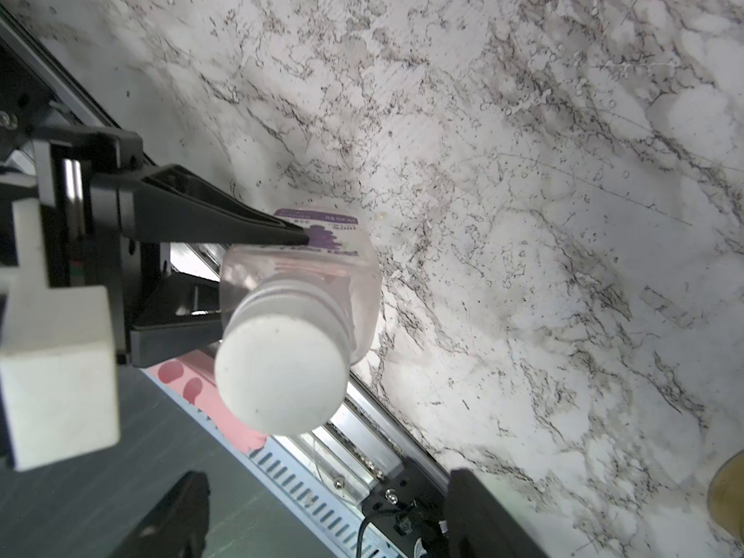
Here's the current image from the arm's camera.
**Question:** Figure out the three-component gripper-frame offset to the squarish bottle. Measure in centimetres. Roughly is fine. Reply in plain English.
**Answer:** The three-part move needed to put the fingertips on the squarish bottle is 1 cm to the left, 4 cm up and 3 cm forward.

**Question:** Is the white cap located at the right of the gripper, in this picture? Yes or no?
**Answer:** no

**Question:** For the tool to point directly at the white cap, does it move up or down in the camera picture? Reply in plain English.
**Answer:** Pointing the TCP at the white cap means moving it in the image up.

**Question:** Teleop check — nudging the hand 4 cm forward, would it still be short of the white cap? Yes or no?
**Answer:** no

